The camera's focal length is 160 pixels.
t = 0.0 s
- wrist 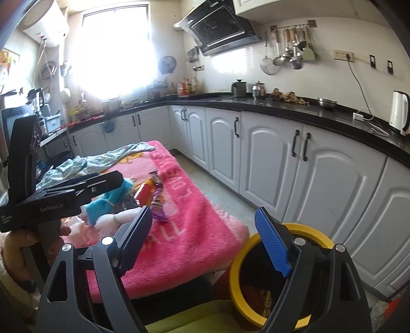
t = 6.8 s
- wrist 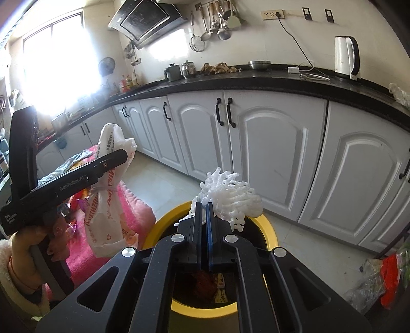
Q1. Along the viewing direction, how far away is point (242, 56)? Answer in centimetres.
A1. 88.6

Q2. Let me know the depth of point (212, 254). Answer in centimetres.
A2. 7.2

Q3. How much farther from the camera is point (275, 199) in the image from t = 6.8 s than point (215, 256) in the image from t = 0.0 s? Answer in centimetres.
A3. 44.2

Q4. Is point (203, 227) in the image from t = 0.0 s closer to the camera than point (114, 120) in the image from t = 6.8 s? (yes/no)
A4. Yes.

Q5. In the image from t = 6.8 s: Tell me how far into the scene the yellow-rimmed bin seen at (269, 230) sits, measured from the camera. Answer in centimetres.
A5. 27.1

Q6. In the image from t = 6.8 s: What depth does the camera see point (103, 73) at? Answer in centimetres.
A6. 169.6

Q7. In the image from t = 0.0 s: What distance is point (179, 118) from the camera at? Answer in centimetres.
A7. 164.4

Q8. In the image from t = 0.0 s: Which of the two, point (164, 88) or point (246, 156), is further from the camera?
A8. point (164, 88)

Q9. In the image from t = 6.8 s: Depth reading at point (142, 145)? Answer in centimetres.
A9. 153.6

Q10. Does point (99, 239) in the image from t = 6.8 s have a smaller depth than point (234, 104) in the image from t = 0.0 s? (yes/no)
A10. Yes.

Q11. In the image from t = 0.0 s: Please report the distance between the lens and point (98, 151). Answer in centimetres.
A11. 151.9

